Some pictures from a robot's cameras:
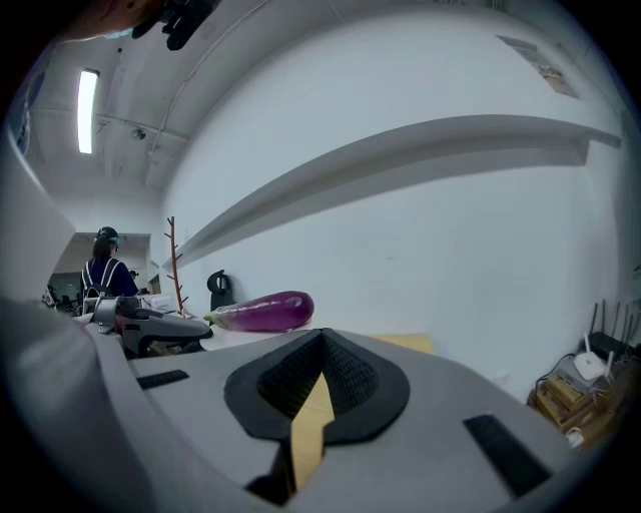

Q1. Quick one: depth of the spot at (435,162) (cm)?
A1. 46.6

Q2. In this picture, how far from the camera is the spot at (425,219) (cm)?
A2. 50.6

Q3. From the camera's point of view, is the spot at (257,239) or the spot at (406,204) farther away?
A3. spot at (257,239)

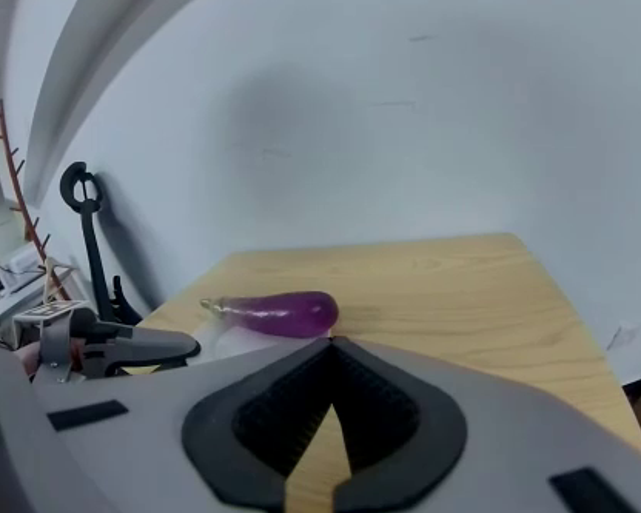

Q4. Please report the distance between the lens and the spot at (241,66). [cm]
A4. 33.5

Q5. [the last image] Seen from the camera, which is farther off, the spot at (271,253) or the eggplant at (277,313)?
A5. spot at (271,253)

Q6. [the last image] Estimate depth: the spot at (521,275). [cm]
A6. 22.6

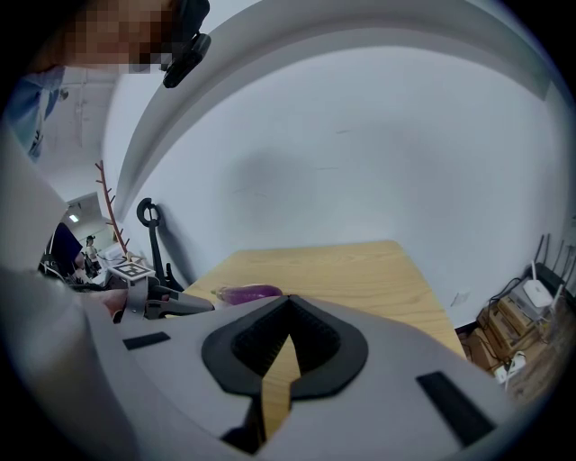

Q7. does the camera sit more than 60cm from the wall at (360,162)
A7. no

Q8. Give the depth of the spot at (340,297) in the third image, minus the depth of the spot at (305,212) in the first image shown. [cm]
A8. -51.7

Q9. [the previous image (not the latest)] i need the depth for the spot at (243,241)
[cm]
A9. 54.5

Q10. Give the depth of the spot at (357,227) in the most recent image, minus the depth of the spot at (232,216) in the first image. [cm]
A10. -50.2

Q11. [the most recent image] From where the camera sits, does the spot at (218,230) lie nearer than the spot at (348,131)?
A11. no

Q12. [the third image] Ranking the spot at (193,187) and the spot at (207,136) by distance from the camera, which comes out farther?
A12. spot at (193,187)

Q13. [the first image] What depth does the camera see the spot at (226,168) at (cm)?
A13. 79.0

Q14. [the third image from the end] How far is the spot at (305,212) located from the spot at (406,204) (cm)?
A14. 46.3

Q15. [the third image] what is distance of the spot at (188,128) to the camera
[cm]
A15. 42.8

